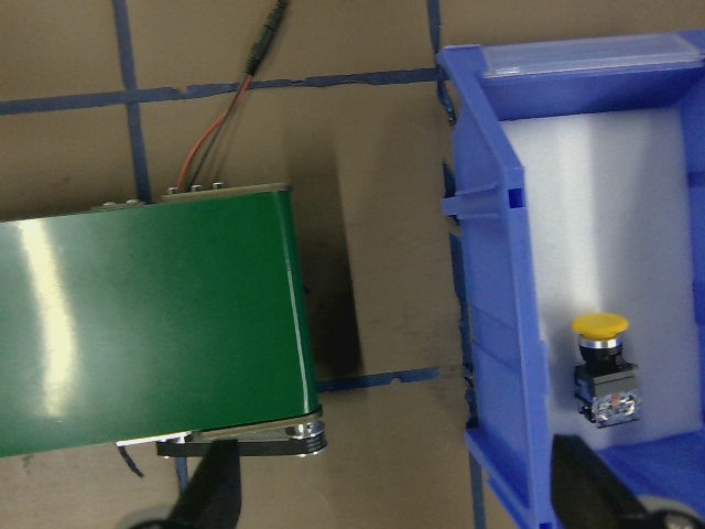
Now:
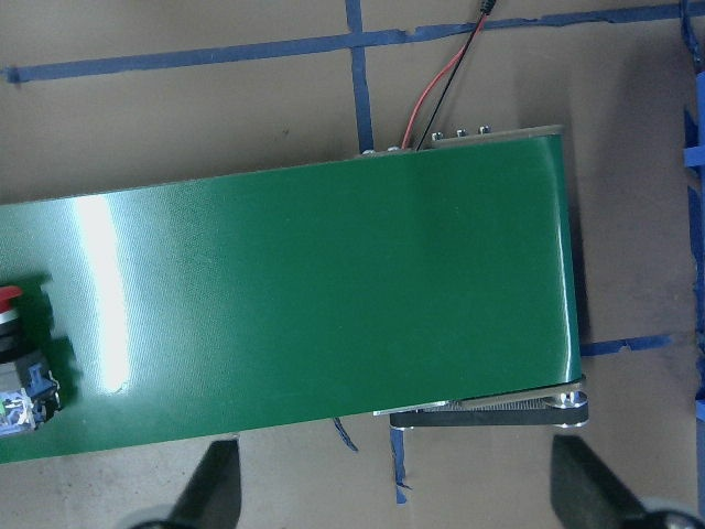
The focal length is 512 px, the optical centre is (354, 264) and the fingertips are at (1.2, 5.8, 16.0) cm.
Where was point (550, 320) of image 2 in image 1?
[283, 357]
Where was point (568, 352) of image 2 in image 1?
[304, 386]
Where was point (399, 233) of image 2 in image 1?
[131, 278]
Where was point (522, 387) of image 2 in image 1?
[259, 419]
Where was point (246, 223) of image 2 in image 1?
out of view
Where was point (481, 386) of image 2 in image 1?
[218, 418]
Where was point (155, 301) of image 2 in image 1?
out of view
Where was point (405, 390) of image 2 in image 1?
[144, 423]
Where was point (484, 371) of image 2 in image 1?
[221, 405]
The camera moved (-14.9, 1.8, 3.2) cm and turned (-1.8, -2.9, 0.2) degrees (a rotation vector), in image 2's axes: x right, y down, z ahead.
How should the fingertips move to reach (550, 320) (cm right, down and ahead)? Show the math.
Match in image 1: (283, 357)
Lens distortion: small
Without the rotation = (283, 357) rotated by (1.8, 2.9, -0.2) degrees = (310, 340)
Parallax in x = 310 - 550 = -240 px
Pixels from centre = 310 - 354 = -44 px
Depth = (focal length * move right - pixels from centre * move ahead) / parallax = (512 * (-14.9) - (-44) * 3.2) / (-240) = (-7628.8 - (-140.8)) / (-240) = -7488 / (-240) = 31.2 cm
Right of the camera = (x - centre x) * depth / focal length = (550 - 354) * 31.2 / 512 = 11.9 cm
Down from the camera = (y - centre y) * depth / focal length = (320 - 264) * 31.2 / 512 = 3.4 cm
Offset = (right, down, depth) - fingertips = (11.9, 3.4, 31.2) - (1.2, 5.8, 16.0) = (10.7, -2.4, 15.2) cm
Between the fingers? no
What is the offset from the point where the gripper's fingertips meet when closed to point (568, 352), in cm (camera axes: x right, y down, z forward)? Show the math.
Match in image 1: (304, 386)
Lens distortion: small
Without the rotation = (304, 386) rotated by (1.8, 2.9, -0.2) degrees = (331, 369)
Parallax in x = 331 - 568 = -237 px
Pixels from centre = 331 - 354 = -23 px
Depth = (focal length * move right - pixels from centre * move ahead) / parallax = (512 * (-14.9) - (-23) * 3.2) / (-237) = (-7628.8 - (-73.6)) / (-237) = -7555.2 / (-237) = 31.9 cm
Right of the camera = (x - centre x) * depth / focal length = (568 - 354) * 31.9 / 512 = 13.3 cm
Down from the camera = (y - centre y) * depth / focal length = (352 - 264) * 31.9 / 512 = 5.5 cm
Offset = (right, down, depth) - fingertips = (13.3, 5.5, 31.9) - (1.2, 5.8, 16.0) = (12.1, -0.3, 15.9) cm
Between the fingers? no
